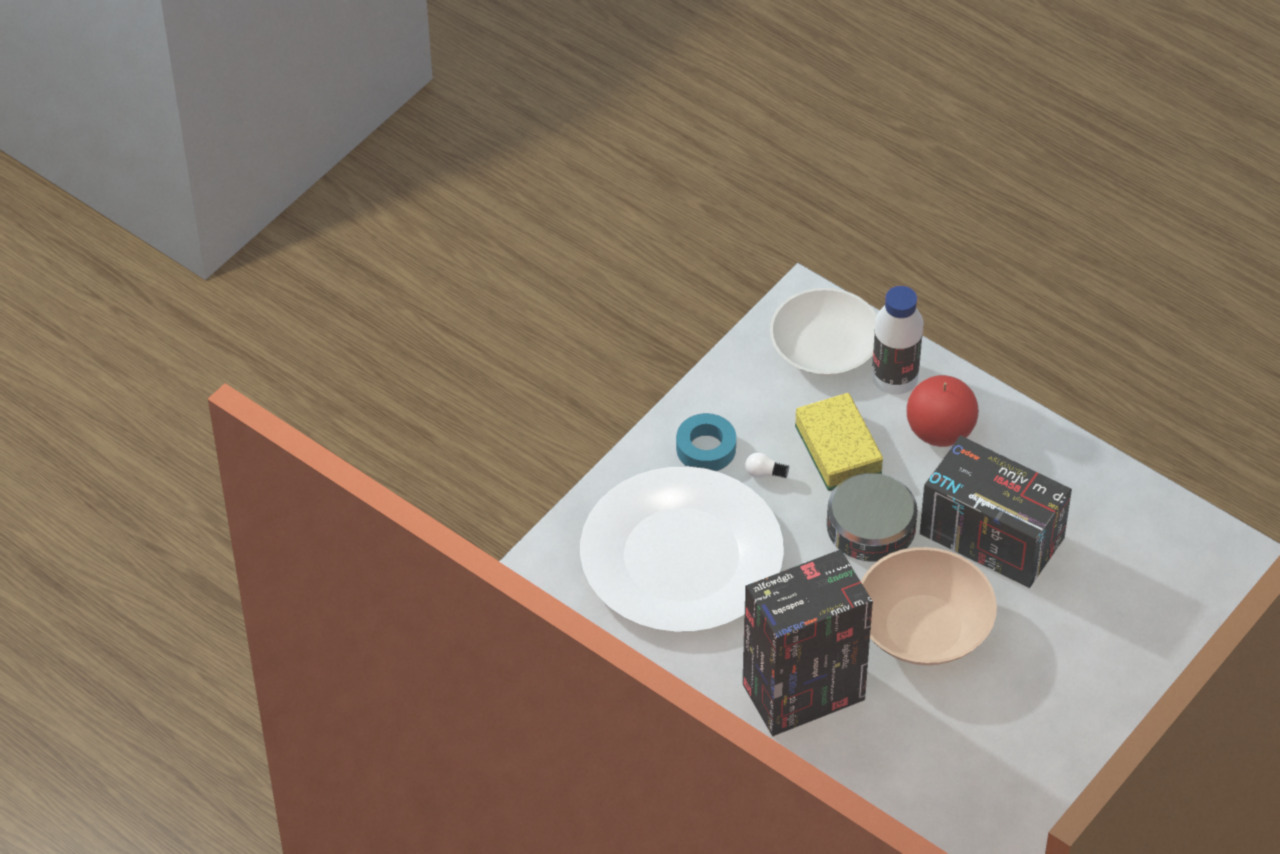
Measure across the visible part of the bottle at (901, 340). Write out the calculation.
Real size ≈ 4.6 cm
Edge pixels: (874, 338), (921, 342)
Size in the image = sqrt((921 - 874)^2 + (342 - 338)^2) = 47 px
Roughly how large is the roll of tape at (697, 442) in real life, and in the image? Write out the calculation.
Real size ≈ 5.7 cm
Edge pixels: (676, 442), (735, 442)
Size in the image = 735 - 676 = 59 px
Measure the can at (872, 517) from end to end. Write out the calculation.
Real size ≈ 8.4 cm
Edge pixels: (827, 514), (916, 520)
Size in the image = sqrt((916 - 827)^2 + (520 - 514)^2) = 89 px
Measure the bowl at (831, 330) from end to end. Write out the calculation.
Real size ≈ 10.3 cm
Edge pixels: (770, 325), (873, 335)
Size in the image = sqrt((873 - 770)^2 + (335 - 325)^2) = 103 px
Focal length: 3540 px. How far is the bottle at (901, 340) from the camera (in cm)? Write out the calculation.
Distance = focal length * real size / size in the image = 3540 * 4.6 / 47 = 346.5 cm
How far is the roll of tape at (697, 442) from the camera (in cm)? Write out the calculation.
Distance = focal length * real size / size in the image = 3540 * 5.7 / 59 = 342.0 cm
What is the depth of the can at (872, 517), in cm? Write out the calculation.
Distance = focal length * real size / size in the image = 3540 * 8.4 / 89 = 334.1 cm
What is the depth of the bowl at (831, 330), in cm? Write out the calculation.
Distance = focal length * real size / size in the image = 3540 * 10.3 / 103 = 354.0 cm
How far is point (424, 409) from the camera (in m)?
4.58
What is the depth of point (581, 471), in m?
4.52
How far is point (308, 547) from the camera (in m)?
2.82
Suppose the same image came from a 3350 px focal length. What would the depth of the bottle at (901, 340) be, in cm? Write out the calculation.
Distance = focal length * real size / size in the image = 3350 * 4.6 / 47 = 327.9 cm
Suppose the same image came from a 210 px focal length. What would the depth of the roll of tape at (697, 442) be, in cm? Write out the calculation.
Distance = focal length * real size / size in the image = 210 * 5.7 / 59 = 20.3 cm
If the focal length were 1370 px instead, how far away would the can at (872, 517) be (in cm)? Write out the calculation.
Distance = focal length * real size / size in the image = 1370 * 8.4 / 89 = 129.3 cm
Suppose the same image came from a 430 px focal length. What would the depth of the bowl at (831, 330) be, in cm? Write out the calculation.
Distance = focal length * real size / size in the image = 430 * 10.3 / 103 = 43.0 cm
